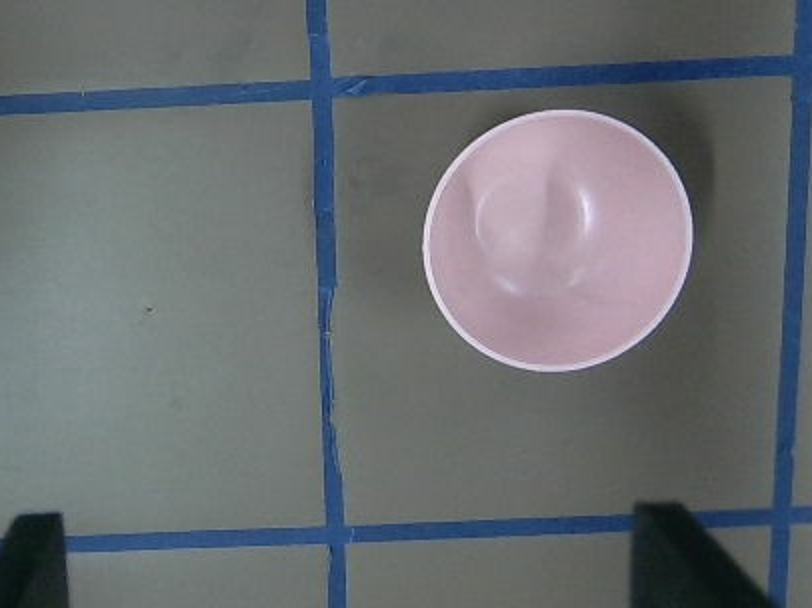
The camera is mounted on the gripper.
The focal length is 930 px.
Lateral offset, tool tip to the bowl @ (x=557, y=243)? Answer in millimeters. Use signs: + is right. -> +126
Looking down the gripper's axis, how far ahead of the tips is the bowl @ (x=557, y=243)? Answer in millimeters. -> 304
